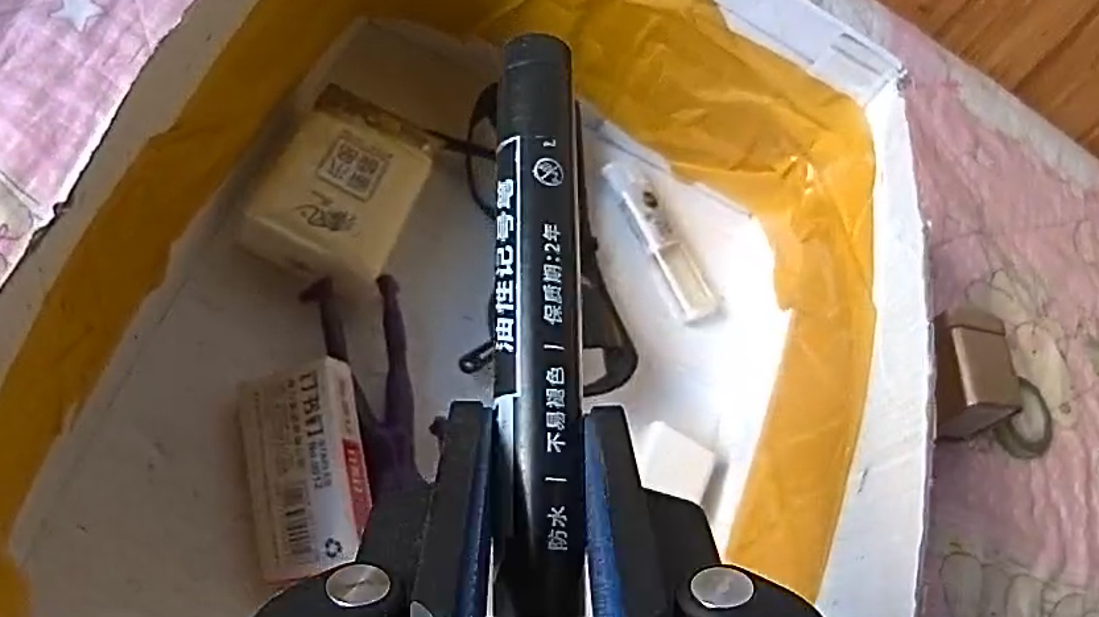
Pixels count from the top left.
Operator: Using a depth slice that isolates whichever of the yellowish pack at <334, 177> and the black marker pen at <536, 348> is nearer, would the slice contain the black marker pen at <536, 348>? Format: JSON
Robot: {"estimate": "yes"}
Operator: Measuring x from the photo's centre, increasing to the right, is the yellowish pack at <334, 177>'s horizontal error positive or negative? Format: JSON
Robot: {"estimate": "negative"}
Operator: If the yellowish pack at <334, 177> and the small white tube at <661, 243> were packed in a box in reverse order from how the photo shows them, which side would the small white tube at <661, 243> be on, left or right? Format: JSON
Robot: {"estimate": "left"}
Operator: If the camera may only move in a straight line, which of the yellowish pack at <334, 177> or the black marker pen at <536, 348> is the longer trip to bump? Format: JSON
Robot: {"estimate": "the yellowish pack"}
